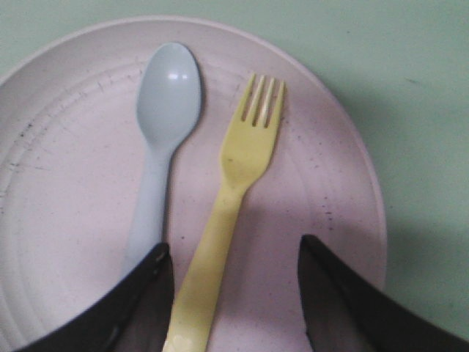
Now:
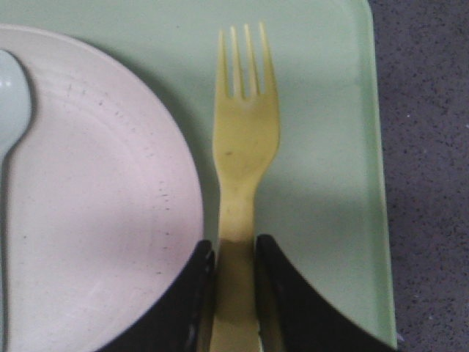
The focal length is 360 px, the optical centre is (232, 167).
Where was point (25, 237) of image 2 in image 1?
[183, 238]
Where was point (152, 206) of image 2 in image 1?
[313, 222]
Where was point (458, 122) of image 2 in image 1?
out of view
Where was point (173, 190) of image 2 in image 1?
[340, 207]
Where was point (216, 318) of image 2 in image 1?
on the gripper
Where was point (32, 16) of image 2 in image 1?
[204, 12]
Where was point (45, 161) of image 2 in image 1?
[208, 162]
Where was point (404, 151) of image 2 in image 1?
out of view
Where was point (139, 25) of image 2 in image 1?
[310, 25]
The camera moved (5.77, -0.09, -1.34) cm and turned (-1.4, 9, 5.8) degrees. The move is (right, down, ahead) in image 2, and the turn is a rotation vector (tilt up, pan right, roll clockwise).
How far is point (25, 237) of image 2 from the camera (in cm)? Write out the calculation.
Match in image 1: (183, 238)
Lens distortion: small
Without the rotation = (183, 238) rotated by (1.4, -9, -5.8) degrees = (131, 239)
Disparity in x = 131 − 25 = 106 px
Pixels from centre = 131 − 232 = -101 px
Depth = (focal length × move right − pixels from centre × move ahead) ÷ disparity = (360 × 5.77 − (-101) × (-1.34)) ÷ 106 = (2077.2 − 135.34) ÷ 106 = 1941.86 ÷ 106 = 18.3 cm
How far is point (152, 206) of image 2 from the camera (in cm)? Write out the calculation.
Match in image 1: (313, 222)
Lens distortion: small
Without the rotation = (313, 222) rotated by (1.4, -9, -5.8) degrees = (260, 206)
Disparity in x = 260 − 152 = 108 px
Pixels from centre = 260 − 232 = 28 px
Depth = (focal length × move right − pixels from centre × move ahead) ÷ disparity = (360 × 5.77 − 28 × (-1.34)) ÷ 108 = (2077.2 − (-37.52)) ÷ 108 = 2114.72 ÷ 108 = 19.6 cm
